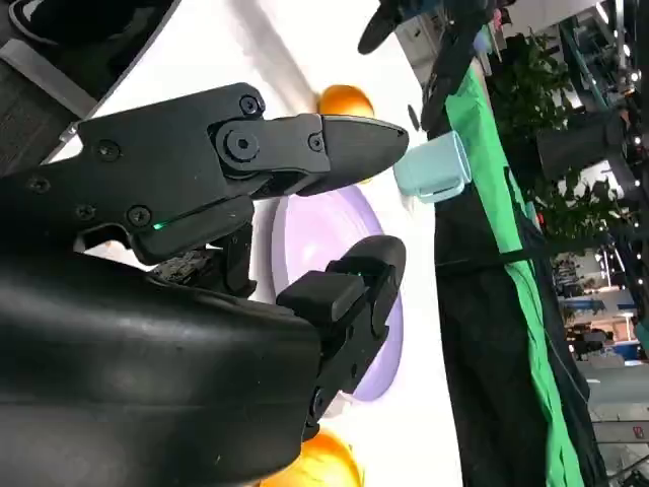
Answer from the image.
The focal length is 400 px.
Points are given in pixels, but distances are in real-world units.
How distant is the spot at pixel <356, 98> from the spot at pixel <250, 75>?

0.122 metres.

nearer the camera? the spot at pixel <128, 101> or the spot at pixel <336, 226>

The spot at pixel <128, 101>.

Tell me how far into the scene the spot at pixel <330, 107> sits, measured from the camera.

0.380 metres.

